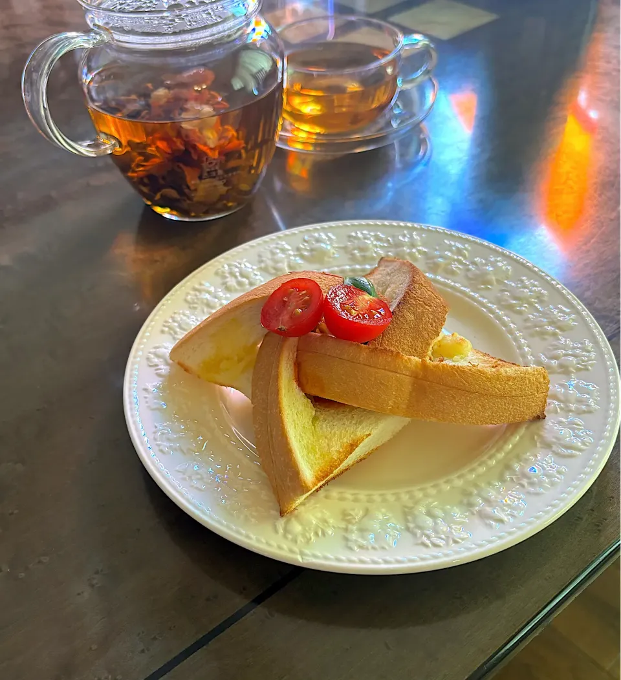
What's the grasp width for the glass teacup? 10.4 cm, roughly.
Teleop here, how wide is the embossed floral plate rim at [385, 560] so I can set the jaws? About 20.8 cm.
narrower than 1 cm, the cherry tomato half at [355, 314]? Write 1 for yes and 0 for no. 0
